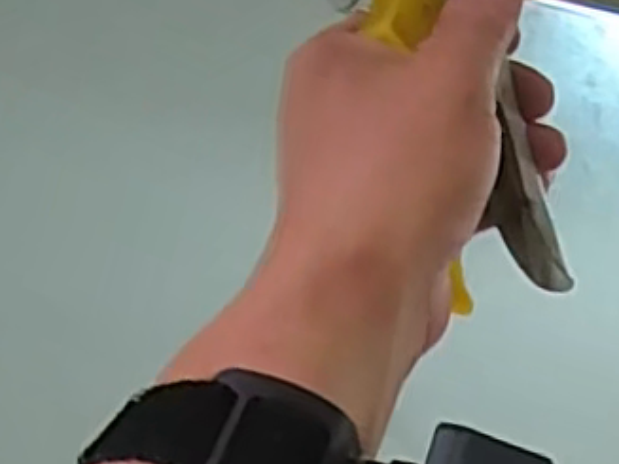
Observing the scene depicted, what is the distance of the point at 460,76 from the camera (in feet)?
0.99

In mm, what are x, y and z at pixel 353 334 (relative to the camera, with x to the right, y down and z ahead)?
(11, 25, 269)

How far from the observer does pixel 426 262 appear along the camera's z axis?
0.29 metres

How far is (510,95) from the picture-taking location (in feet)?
1.15

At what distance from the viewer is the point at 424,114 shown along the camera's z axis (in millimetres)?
297

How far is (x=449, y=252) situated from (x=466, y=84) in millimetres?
47

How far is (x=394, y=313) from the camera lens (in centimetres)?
27.9

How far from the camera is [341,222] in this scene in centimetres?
28.4

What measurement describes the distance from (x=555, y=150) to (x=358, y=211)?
0.11 metres

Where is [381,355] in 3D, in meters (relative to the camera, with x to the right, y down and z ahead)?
(0.018, 0.031, 0.276)

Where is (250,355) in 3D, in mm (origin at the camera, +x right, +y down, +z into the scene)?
(-13, 28, 258)

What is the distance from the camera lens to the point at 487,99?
0.30m

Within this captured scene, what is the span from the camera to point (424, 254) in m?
0.29

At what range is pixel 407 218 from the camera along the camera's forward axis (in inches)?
11.18
